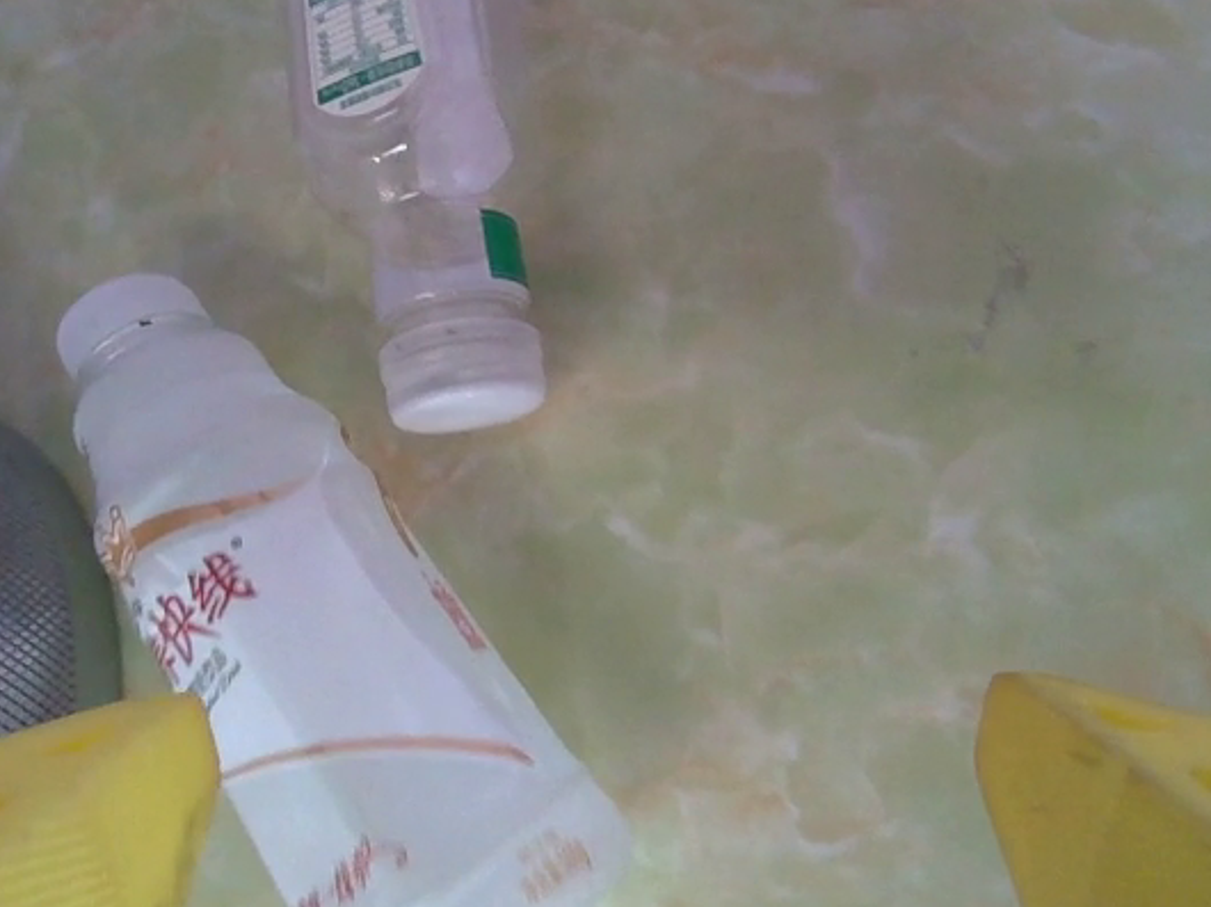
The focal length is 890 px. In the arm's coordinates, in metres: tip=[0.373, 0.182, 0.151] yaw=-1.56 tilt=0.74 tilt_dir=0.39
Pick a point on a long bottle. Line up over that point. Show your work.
Long bottle: at (401, 787)
Spot straight below the gripper: (771, 652)
Error right in the picture ≈ -0.065 m
Error up in the picture ≈ -0.022 m
Picture right, in the arm's axes = (cos(yaw), sin(yaw)) = (cos(-1.56), sin(-1.56)) = (0.011, -1.000)
Picture up, in the arm's axes = (-sin(yaw), cos(yaw)) = (1.000, 0.011)
Move = error right * picture right + error up * picture up = -0.065 * (0.011, -1.000) + (-0.022) * (1.000, 0.011) = (-0.023, 0.065) m
New position = tip + move = (0.373, 0.182) + (-0.023, 0.065) = (0.350, 0.247) m
Length of the move = sqrt((-0.023)^2 + 0.065^2) = 0.069 m
Lined up before moving (within 0.02 m)? 0.069 >= 0.02, so no
